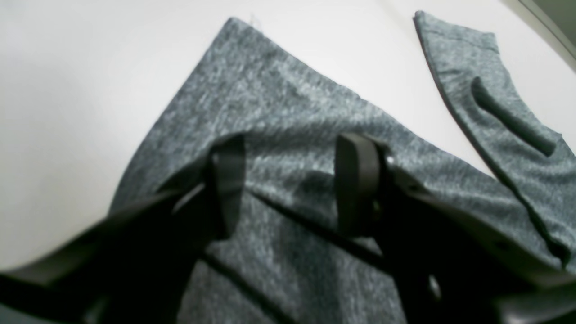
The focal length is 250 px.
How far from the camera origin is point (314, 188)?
0.129 m

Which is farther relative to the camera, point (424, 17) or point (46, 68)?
point (424, 17)

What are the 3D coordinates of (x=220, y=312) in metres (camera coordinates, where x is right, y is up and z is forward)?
(-0.032, -0.066, 0.108)

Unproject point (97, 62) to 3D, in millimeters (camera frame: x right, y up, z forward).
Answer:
(-95, 50, 118)

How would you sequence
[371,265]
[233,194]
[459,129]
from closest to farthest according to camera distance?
[233,194], [371,265], [459,129]

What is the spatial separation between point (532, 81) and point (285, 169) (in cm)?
28.6

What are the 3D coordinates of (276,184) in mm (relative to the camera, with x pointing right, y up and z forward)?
(-8, -10, 126)

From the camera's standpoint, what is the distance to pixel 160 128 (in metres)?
0.118

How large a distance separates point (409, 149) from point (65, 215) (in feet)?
0.625

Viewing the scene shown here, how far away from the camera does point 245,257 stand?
0.382 feet

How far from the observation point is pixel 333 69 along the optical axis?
0.549ft

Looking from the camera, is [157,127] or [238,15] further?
[238,15]

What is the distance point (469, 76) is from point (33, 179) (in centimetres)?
29.6

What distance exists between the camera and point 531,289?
0.043 meters

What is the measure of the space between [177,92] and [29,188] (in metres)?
0.072

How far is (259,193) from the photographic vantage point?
0.123m

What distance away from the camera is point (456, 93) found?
203 mm

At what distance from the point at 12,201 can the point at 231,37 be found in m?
0.129

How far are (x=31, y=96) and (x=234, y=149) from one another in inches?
3.67

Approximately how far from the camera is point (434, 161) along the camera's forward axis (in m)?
0.176

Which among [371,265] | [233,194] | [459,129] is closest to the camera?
[233,194]

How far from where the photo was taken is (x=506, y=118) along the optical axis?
21.1 centimetres

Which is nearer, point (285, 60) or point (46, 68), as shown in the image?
point (46, 68)
